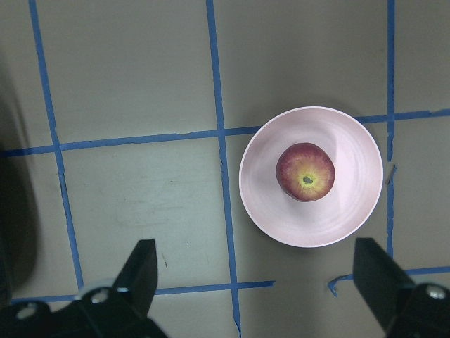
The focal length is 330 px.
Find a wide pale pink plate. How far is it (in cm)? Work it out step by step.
Location: (320, 222)
Opposite edges: (239, 176), (382, 176)
Span in the image = 382 - 239 = 143 px
Real span ≈ 19.7 cm
Depth = focal length × real span / span in the image = 330 × 19.7 / 143 = 45.5 cm
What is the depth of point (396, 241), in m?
0.496
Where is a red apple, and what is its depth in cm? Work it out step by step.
Location: (305, 168)
Opposite edges: (284, 151), (326, 193)
Span in the image = √((326 - 284)² + (193 - 151)²) = 59 px
Real span ≈ 7.5 cm
Depth = focal length × real span / span in the image = 330 × 7.5 / 59 = 41.9 cm
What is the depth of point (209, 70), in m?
0.456
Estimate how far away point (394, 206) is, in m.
0.487
